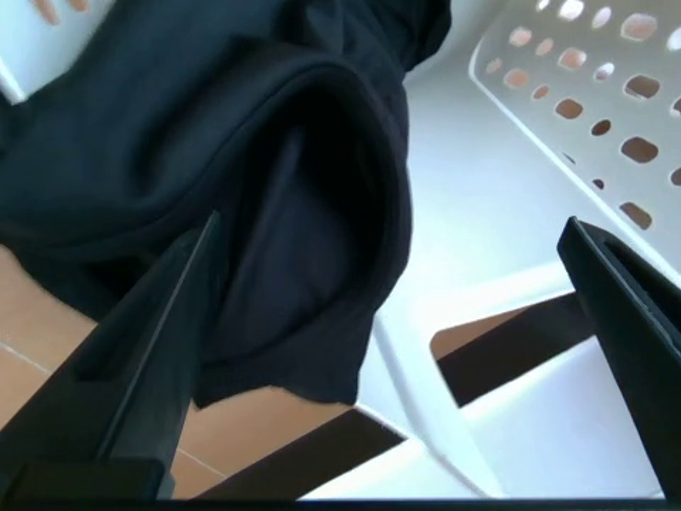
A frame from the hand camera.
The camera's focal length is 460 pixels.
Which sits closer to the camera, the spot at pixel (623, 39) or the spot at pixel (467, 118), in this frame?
The closer one is the spot at pixel (623, 39).
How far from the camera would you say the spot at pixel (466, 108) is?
Estimated at 41.2cm.
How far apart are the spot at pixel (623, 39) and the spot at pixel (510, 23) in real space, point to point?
Close to 12.2cm.
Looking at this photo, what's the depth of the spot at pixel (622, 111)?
I'd say 30.1cm.
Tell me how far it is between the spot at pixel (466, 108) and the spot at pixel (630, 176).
approx 17.1cm
